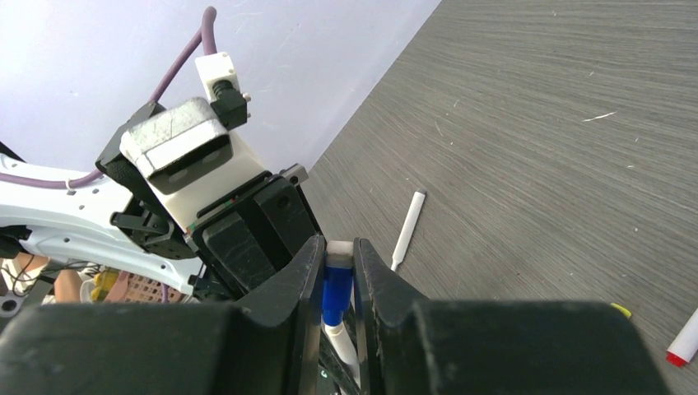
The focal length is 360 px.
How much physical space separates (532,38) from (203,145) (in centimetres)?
42.1

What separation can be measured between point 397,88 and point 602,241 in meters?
0.427

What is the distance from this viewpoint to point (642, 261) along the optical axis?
0.786ft

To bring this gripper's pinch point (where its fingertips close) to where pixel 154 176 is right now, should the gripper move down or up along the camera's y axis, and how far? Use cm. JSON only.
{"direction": "up", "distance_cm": 2.9}

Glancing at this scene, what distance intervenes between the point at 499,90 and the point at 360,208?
0.238 m

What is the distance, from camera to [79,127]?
621 millimetres

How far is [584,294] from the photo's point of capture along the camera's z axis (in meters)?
0.256

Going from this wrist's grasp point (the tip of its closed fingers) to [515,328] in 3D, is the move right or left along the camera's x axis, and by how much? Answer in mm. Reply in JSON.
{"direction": "right", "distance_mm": 19}

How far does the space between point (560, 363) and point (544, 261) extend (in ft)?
0.978

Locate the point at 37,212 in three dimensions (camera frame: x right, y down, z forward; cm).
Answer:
(-28.5, 1.0, 32.6)

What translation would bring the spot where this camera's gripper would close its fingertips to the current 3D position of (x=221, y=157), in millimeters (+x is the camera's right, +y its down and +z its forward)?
(-62, -41, 37)

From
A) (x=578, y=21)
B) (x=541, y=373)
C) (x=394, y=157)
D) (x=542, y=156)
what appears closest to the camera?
(x=541, y=373)

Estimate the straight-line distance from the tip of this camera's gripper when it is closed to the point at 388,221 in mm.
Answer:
319

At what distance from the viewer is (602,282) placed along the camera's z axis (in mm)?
251

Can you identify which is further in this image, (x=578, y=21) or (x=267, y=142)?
(x=267, y=142)

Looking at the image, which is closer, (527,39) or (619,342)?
(619,342)

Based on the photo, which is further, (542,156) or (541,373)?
(542,156)

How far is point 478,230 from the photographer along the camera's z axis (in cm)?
35.1

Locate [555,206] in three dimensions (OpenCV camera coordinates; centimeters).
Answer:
(18.1, 0.4, 30.4)

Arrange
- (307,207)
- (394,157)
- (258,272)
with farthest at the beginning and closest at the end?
(394,157) → (307,207) → (258,272)

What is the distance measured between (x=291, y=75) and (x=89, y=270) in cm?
71.1

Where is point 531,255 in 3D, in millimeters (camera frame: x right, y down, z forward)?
(158, 45, 299)

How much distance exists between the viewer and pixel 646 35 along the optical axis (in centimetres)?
31.4

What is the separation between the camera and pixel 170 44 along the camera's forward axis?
60.1 cm

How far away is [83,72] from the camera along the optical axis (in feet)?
1.913

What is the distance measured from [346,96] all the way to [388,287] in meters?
0.688

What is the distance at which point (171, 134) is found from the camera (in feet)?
0.520
